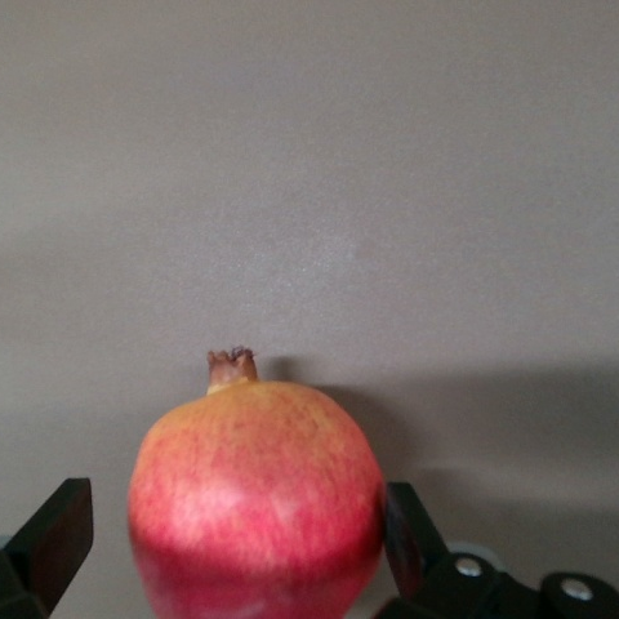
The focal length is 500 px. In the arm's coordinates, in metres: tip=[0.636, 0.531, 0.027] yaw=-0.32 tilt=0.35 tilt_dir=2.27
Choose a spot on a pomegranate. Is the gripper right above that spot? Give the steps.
Pomegranate: pixel (255, 489)
Where the gripper would land: (242, 493)
Gap right in the picture ~ 0.017 m
Gap up in the picture ~ 0.012 m
Picture right, in the arm's axes = (cos(yaw), sin(yaw)) = (cos(-0.32), sin(-0.32)) = (0.949, -0.315)
Picture up, in the arm's axes = (-sin(yaw), cos(yaw)) = (0.315, 0.949)
Move = gap right * picture right + gap up * picture up = 0.017 * (0.949, -0.315) + 0.012 * (0.315, 0.949) = (0.020, 0.006) m
Goal = tip + move = (0.636, 0.531) + (0.020, 0.006) = (0.656, 0.537) m
Distance to move = sqrt(0.020**2 + 0.006**2) = 0.021 m
Lined up (within 0.02 m)? 0.021 >= 0.02, so no
